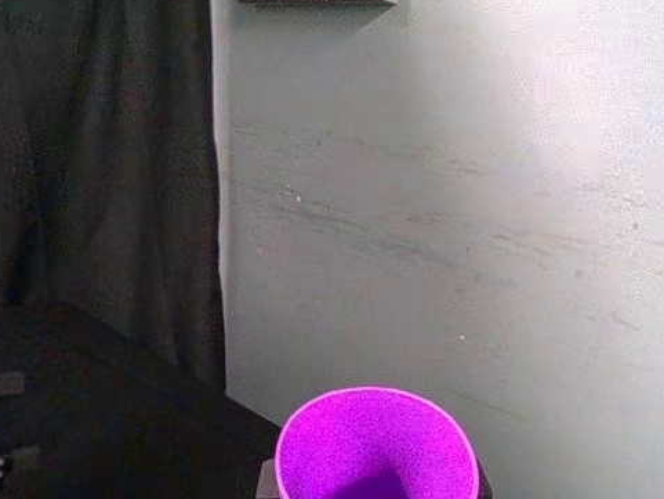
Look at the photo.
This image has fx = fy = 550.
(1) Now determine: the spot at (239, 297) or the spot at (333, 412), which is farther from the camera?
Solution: The spot at (239, 297).
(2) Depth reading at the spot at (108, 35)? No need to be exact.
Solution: That's 85 cm.
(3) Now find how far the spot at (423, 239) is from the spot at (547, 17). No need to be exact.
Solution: 32 cm
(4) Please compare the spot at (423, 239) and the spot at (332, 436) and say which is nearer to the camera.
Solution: The nearer one is the spot at (332, 436).
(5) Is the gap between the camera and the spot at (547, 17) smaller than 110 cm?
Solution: yes
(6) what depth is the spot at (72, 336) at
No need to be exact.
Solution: Looks like 77 cm.
